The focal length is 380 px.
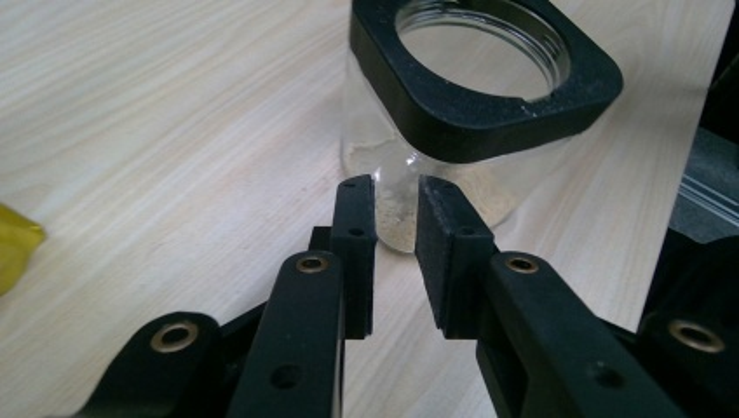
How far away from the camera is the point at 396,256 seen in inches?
6.54

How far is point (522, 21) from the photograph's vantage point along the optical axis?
0.136m

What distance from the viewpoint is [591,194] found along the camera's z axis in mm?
201

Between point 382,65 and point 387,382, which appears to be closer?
point 382,65

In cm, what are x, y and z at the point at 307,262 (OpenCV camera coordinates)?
(-1.2, 1.1, 7.6)

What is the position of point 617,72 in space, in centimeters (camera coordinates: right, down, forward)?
(7.9, -4.3, 11.9)

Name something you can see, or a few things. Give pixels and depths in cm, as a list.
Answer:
- jar [454, 122]: 9.7 cm

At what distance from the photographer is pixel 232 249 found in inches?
6.24

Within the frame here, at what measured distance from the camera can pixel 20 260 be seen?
139 millimetres

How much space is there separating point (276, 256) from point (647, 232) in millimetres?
185

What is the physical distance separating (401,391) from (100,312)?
0.115m

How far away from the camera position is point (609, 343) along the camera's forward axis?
0.055 metres

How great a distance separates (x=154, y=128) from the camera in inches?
7.38

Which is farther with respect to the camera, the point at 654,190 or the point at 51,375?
the point at 654,190

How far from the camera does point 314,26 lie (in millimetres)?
248

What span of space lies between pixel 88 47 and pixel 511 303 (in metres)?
0.259

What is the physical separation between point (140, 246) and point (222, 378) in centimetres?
11.7

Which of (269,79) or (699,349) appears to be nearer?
(699,349)
